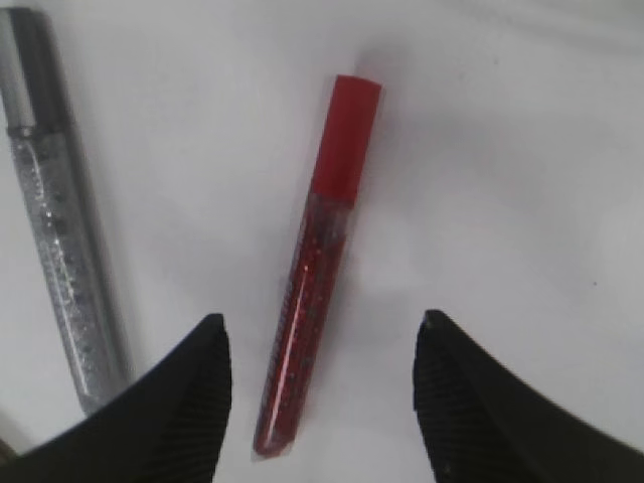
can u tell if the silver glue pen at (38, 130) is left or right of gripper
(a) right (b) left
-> (b) left
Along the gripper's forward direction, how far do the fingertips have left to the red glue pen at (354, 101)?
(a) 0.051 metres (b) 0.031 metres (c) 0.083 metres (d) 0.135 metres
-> (b) 0.031 metres
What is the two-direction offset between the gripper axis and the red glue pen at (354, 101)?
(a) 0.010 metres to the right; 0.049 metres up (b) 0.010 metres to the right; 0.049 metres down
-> (a) 0.010 metres to the right; 0.049 metres up
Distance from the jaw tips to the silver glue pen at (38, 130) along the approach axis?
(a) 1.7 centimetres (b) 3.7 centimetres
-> (b) 3.7 centimetres
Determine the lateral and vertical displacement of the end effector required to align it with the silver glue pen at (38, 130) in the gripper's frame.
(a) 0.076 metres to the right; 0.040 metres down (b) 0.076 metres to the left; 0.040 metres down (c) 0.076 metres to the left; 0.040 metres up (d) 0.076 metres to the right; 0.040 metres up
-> (c) 0.076 metres to the left; 0.040 metres up
